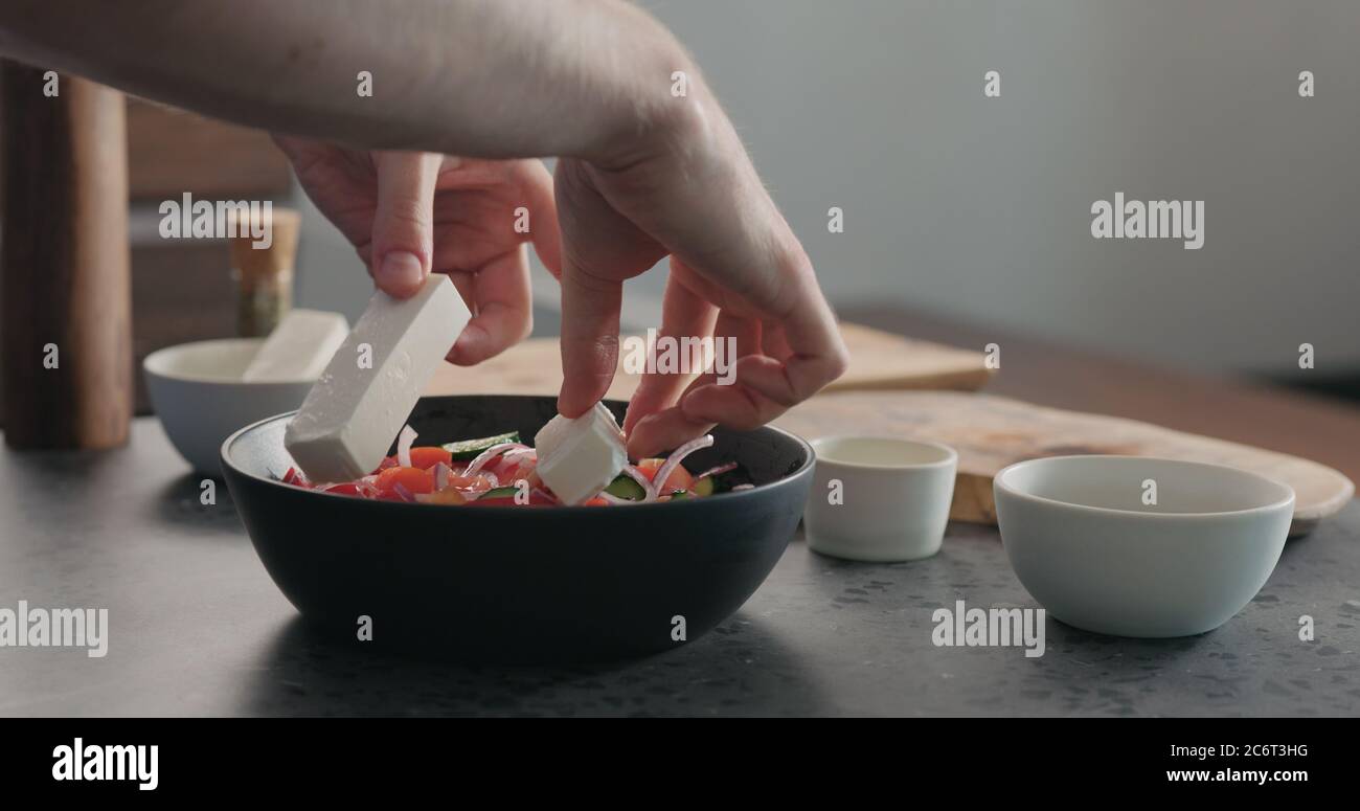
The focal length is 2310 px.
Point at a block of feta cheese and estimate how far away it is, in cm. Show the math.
Location: (376, 383)
Opposite edges: (308, 475), (449, 279)
Size in the image = sqrt((449 - 308)^2 + (475 - 279)^2) = 241 px
Physical size ≈ 8.9 cm
Depth = focal length * physical size / size in the image = 2310 * 8.9 / 241 = 85.3 cm
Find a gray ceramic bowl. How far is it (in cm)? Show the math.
Location: (520, 547)
Opposite edges: (250, 539), (780, 552)
Size in the image = sqrt((780 - 250)^2 + (552 - 539)^2) = 530 px
Physical size ≈ 18.8 cm
Depth = focal length * physical size / size in the image = 2310 * 18.8 / 530 = 81.9 cm
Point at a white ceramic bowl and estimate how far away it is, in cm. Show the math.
Location: (1140, 540)
Opposite edges: (1001, 530), (1282, 548)
Size in the image = sqrt((1282 - 1001)^2 + (548 - 530)^2) = 282 px
Physical size ≈ 10.6 cm
Depth = focal length * physical size / size in the image = 2310 * 10.6 / 282 = 86.8 cm
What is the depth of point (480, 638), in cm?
82.3
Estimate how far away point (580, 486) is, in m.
0.852
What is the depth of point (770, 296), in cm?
83.0
